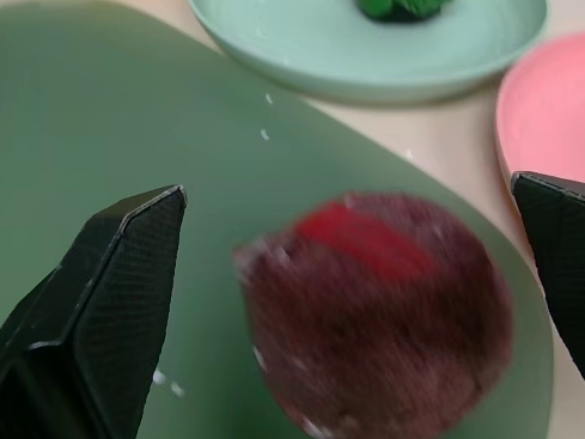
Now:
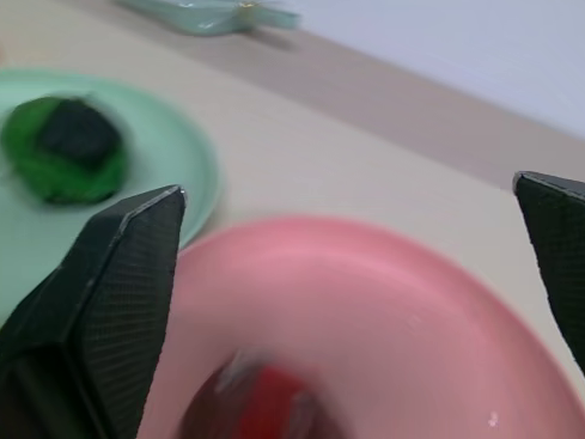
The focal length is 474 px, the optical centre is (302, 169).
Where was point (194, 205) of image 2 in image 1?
[522, 19]
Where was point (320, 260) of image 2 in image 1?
out of view
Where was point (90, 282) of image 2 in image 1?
on the gripper
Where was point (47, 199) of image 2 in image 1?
[385, 11]
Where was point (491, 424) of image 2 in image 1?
out of view
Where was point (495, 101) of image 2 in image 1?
out of view
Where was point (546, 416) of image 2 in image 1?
out of view
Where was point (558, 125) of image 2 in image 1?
out of view
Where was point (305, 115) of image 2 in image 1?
out of view
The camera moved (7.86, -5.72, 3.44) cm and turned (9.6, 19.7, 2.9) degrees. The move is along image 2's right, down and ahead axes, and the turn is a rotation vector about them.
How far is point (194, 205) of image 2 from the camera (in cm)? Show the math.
In image 1: (522, 19)
Lens distortion: small
Without the rotation = (522, 19) rotated by (-9.6, -19.7, -2.9) degrees = (336, 107)
Shift in x = 336 − 194 = 142 px
Pixels from centre = 336 − 302 = 34 px
Depth = (focal length × move right − pixels from centre × move ahead) / shift = (474 × 7.86 − 34 × 3.44) / 142 = (3725.64 − 116.96) / 142 = 3608.68 / 142 = 25.4 cm
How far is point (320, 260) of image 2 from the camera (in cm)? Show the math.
In image 1: out of view, so can't triangulate
Estimated depth ≈ 25.1 cm
